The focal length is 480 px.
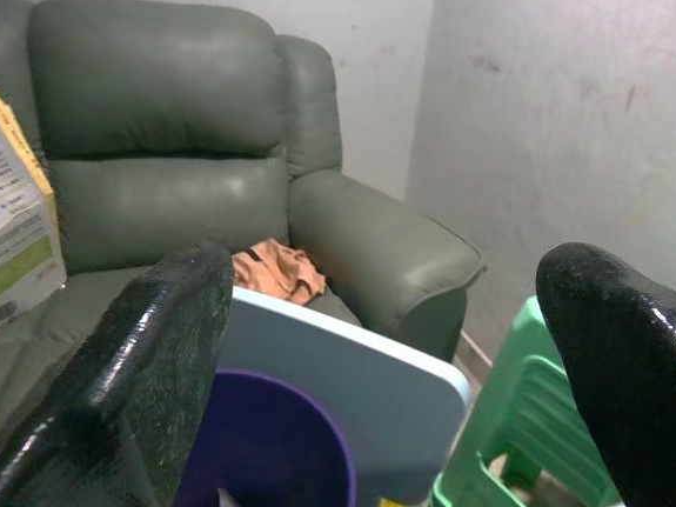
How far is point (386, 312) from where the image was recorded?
83.1 centimetres

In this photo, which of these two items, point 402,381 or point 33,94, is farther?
point 33,94

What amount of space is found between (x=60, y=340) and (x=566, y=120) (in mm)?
1079

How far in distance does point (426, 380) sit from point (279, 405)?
0.163 metres

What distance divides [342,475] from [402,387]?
0.374 ft

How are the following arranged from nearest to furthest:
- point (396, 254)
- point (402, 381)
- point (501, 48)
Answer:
1. point (402, 381)
2. point (396, 254)
3. point (501, 48)

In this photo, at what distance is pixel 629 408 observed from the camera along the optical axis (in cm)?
7.2

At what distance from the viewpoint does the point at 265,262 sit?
3.380 ft

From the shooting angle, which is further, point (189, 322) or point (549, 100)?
point (549, 100)

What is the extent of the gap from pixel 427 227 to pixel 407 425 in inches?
19.66

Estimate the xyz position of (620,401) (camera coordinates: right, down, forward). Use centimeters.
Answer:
(4.4, 2.3, 7.4)

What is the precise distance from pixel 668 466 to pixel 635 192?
0.978 metres

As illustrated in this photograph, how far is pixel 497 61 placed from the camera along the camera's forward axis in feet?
3.921

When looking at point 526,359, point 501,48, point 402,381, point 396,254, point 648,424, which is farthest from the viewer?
point 501,48

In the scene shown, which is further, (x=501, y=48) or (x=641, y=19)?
(x=501, y=48)

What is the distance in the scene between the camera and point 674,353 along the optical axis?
6.3 centimetres

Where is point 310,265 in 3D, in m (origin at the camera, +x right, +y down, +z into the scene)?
(-0.055, 0.024, 0.973)

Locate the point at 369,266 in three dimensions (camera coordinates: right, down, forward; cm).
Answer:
(5.9, 2.4, 89.3)

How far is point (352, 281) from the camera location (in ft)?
2.996

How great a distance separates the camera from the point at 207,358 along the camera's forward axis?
88 mm

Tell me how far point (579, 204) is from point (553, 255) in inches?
40.43

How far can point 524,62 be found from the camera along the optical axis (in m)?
1.112

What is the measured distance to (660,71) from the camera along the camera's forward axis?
32.34 inches
